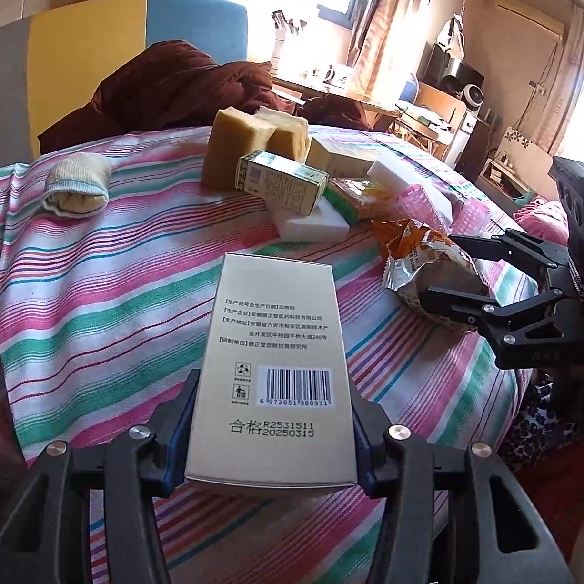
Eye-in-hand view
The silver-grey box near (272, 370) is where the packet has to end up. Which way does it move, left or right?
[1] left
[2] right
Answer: [1]
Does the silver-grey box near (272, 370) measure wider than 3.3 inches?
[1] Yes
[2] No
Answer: [2]
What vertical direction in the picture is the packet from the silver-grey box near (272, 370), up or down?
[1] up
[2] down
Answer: [1]
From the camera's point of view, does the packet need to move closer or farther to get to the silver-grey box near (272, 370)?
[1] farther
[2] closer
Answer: [2]
